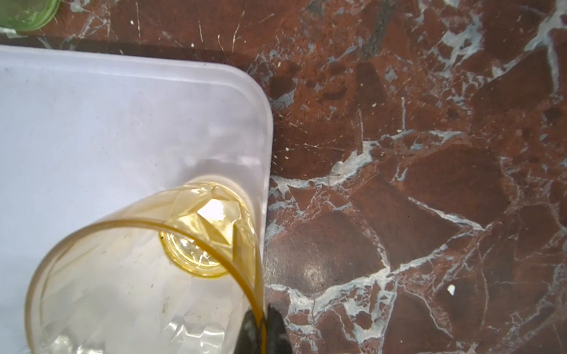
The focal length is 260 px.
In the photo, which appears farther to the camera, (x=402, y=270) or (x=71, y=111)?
(x=402, y=270)

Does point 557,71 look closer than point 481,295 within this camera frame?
Yes

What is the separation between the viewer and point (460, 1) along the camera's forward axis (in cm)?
17.2

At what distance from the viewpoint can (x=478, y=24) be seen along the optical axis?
0.576 feet

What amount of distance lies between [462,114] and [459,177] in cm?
4.0

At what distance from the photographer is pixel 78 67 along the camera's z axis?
15.3 centimetres

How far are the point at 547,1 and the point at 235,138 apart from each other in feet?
0.691

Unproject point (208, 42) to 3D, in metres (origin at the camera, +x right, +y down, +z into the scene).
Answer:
(-0.049, -0.081, 0.163)

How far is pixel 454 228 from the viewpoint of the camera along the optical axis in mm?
196

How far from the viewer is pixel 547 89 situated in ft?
0.609

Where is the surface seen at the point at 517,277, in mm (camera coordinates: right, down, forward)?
(167, 68, 205)

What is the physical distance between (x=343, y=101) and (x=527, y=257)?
17.0cm

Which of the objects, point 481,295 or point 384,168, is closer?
point 384,168

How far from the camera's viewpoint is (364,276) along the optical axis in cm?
19.6

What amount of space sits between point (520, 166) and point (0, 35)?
355 mm

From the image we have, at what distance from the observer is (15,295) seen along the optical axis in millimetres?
174

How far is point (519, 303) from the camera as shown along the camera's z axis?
20.9cm

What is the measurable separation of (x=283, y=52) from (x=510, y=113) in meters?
0.155

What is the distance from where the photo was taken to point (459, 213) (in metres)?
0.194

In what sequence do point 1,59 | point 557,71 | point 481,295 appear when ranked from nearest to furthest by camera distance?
point 1,59 < point 557,71 < point 481,295

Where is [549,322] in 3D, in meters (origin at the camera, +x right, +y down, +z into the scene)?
(0.195, 0.100, 0.213)

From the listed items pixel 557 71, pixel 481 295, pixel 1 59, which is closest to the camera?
pixel 1 59

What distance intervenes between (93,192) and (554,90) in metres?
0.313
